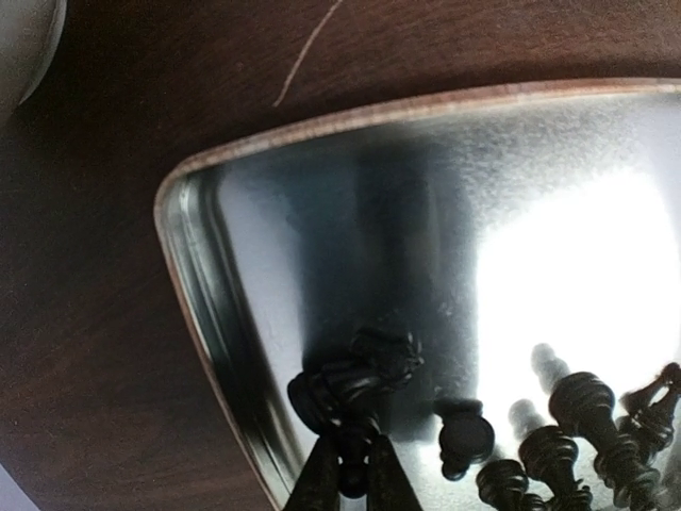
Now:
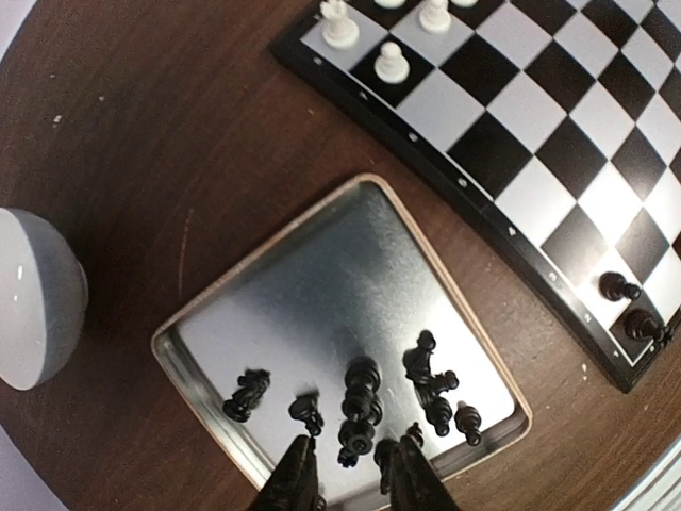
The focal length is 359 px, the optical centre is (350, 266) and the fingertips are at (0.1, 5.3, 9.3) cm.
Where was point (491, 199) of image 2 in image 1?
out of view
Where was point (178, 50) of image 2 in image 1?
out of view
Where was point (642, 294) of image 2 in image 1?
out of view
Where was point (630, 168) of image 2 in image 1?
out of view
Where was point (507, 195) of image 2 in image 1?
out of view
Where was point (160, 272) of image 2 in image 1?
[247, 28]
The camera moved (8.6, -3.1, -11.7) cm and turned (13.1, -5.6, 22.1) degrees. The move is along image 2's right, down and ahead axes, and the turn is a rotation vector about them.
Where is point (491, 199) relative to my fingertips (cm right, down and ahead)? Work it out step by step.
Match in image 1: out of view, so can't triangulate
Depth ≈ 15.9 cm
Right of the camera ≈ 6.6 cm
Down from the camera ≈ -3.1 cm
From the fingertips = (right, down, depth) - fingertips = (6.6, -3.1, 15.9) - (0.1, 5.3, 9.3) = (6.5, -8.4, 6.6) cm
Between the fingers? no
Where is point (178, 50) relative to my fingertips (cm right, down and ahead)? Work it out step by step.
Match in image 1: out of view, so can't triangulate
Depth ≈ 18.8 cm
Right of the camera ≈ -11.3 cm
Down from the camera ≈ -14.1 cm
From the fingertips = (right, down, depth) - fingertips = (-11.3, -14.1, 18.8) - (0.1, 5.3, 9.3) = (-11.4, -19.4, 9.5) cm
Between the fingers? no
